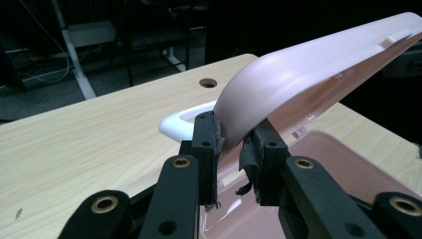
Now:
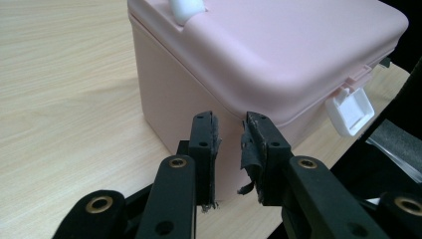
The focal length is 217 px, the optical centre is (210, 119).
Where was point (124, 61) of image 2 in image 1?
hidden
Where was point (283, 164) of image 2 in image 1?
on the gripper
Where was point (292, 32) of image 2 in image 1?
out of view
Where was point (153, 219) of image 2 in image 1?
on the gripper
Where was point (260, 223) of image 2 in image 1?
out of view
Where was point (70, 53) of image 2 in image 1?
[123, 182]
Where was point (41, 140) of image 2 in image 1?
out of view
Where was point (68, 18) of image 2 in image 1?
[118, 136]
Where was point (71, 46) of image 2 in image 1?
[123, 172]
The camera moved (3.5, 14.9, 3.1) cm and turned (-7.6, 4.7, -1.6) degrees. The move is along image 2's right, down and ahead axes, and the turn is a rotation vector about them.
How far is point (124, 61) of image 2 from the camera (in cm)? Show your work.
Same point in image 1: hidden, so can't triangulate
Estimated depth: about 32.6 cm
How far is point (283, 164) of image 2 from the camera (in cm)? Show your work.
Same point in image 1: it moves with the camera, so can't triangulate
Estimated depth: about 7.6 cm
